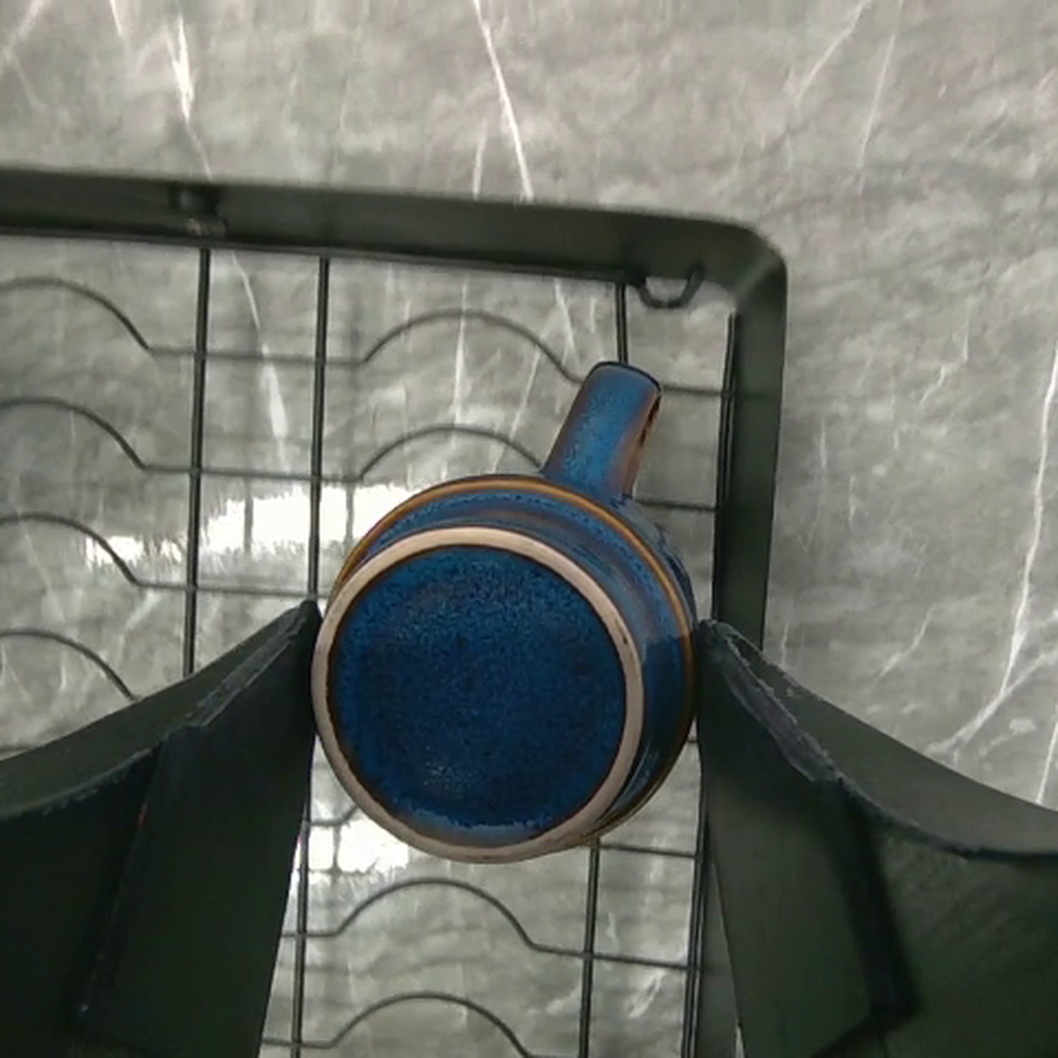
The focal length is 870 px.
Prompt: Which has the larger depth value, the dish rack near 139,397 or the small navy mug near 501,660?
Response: the dish rack

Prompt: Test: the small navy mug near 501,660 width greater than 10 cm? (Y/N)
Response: N

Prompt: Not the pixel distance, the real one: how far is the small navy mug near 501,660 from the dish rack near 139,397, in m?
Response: 0.215 m

